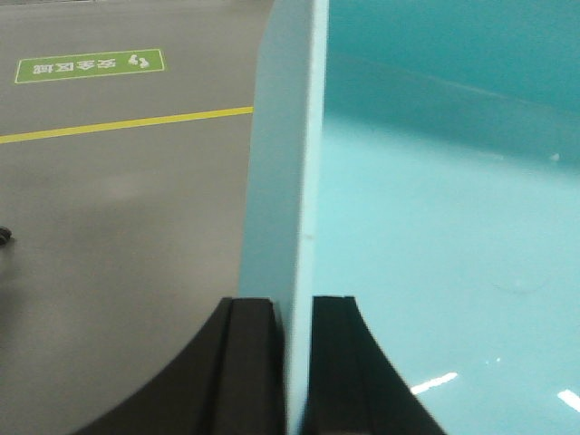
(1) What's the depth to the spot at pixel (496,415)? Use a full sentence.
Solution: Seen from the camera, the spot at pixel (496,415) lies at a depth of 8.2 inches.
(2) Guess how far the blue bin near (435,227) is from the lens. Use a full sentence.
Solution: The camera is separated from the blue bin near (435,227) by 8.9 inches.
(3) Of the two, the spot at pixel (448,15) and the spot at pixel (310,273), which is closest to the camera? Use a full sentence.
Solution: In the comparison between the spot at pixel (448,15) and the spot at pixel (310,273), the closer to the camera is the spot at pixel (310,273).
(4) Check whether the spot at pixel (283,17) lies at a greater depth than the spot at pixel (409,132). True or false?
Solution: false
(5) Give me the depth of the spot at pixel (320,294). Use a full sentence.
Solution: The camera sees the spot at pixel (320,294) at a depth of 8.7 inches.
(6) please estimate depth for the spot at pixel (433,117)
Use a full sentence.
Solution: In this image, the depth of the spot at pixel (433,117) is roughly 9.3 inches.
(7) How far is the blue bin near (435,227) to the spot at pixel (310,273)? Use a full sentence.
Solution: The spot at pixel (310,273) lies at a distance from the blue bin near (435,227) of about 5.5 inches.
